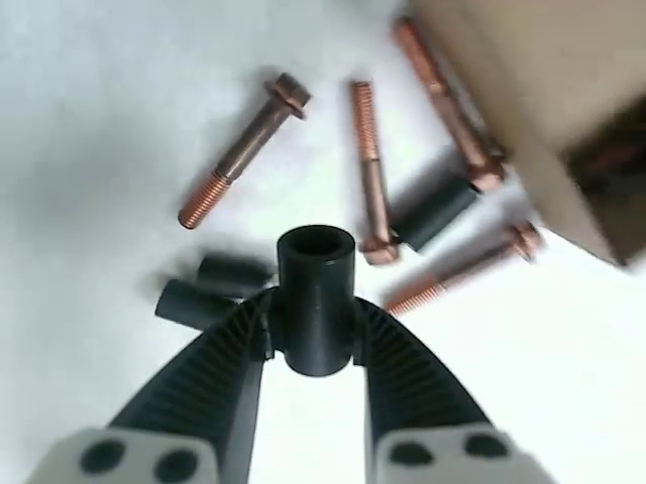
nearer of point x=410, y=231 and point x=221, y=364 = point x=221, y=364
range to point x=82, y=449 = 0.074 m
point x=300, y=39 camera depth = 0.173 m
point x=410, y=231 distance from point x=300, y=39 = 0.086 m
